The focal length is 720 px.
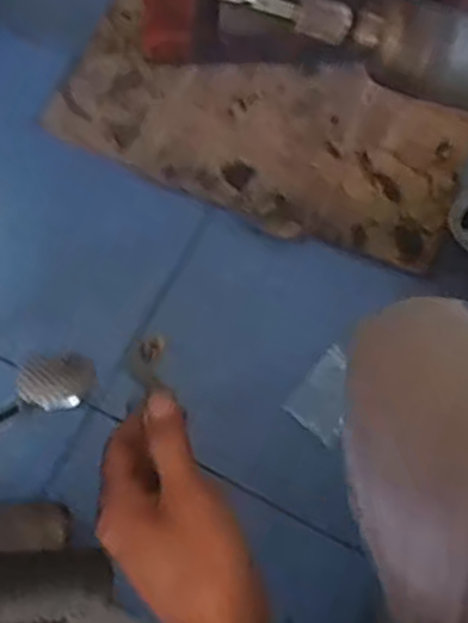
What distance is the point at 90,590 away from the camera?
17.65 inches

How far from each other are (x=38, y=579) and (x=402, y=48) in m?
0.369

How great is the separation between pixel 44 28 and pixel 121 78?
134mm

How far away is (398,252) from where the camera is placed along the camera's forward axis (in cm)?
88.3

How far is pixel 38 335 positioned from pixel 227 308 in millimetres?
222

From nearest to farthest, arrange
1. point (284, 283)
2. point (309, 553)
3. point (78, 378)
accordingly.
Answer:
1. point (78, 378)
2. point (309, 553)
3. point (284, 283)

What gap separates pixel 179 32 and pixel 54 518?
607mm

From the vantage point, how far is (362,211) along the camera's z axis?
3.085 feet

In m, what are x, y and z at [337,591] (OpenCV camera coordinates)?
(0.106, 0.286, 0.771)

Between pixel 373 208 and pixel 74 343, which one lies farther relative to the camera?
pixel 373 208

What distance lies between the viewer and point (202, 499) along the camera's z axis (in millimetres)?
364

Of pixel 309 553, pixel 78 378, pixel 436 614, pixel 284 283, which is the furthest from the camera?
pixel 284 283

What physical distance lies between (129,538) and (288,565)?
45.1 cm

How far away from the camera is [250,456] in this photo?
807 millimetres

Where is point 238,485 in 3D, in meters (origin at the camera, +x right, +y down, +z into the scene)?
(0.004, 0.186, 0.796)

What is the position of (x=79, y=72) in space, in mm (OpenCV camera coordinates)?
(-213, -330, 960)

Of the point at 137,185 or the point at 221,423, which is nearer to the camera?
the point at 221,423

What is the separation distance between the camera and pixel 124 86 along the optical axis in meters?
0.966

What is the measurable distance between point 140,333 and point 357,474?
415 mm

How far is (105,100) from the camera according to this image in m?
0.954

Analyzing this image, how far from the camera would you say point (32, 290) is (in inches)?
32.10

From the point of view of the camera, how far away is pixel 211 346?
842 mm

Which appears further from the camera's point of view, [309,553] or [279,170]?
[279,170]
